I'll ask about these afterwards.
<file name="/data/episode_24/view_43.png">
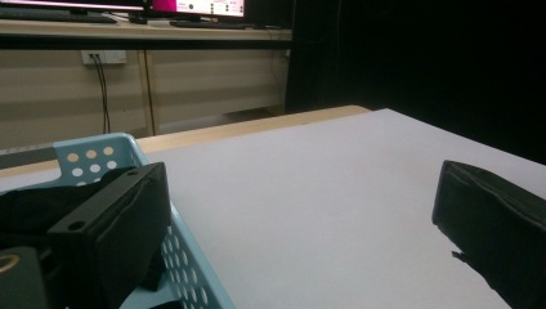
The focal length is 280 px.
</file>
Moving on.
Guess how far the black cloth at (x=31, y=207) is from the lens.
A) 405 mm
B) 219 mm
B)

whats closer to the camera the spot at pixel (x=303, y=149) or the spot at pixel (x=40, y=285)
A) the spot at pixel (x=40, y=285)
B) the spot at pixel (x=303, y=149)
A)

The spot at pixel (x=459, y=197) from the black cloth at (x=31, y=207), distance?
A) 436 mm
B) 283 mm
B)

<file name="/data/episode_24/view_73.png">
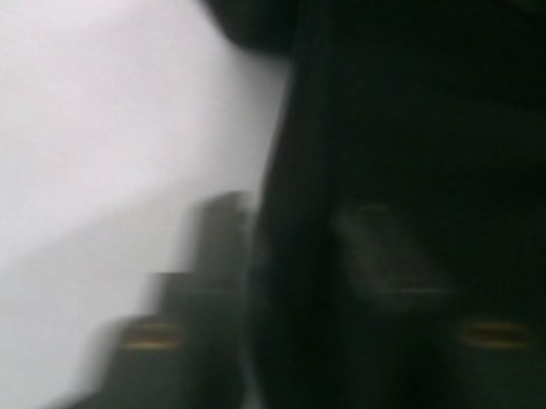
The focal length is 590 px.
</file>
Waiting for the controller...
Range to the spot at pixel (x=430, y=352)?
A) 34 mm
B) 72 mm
B)

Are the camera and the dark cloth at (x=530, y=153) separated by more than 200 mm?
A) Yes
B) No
B)

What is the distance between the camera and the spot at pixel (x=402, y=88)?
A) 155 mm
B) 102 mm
A)

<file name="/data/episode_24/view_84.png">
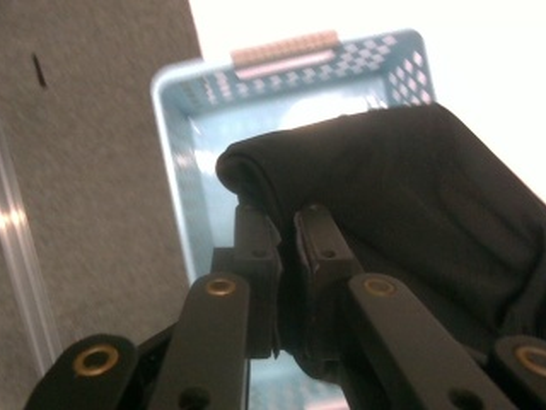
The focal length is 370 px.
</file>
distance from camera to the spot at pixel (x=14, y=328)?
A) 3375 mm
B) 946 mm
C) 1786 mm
B)

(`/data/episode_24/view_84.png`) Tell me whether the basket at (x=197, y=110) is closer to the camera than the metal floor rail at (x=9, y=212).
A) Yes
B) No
A)

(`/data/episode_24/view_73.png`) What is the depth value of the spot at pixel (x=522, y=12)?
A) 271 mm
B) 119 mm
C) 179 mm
C)

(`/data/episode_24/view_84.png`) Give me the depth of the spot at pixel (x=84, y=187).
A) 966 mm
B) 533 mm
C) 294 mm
A)

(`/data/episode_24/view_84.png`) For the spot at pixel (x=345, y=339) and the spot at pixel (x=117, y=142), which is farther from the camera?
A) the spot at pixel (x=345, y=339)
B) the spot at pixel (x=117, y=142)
B)

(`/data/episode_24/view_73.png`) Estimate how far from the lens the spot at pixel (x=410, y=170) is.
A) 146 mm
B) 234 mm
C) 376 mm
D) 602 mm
A)

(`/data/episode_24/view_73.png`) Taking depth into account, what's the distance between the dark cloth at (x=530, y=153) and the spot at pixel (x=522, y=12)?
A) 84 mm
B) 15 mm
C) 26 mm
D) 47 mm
D)

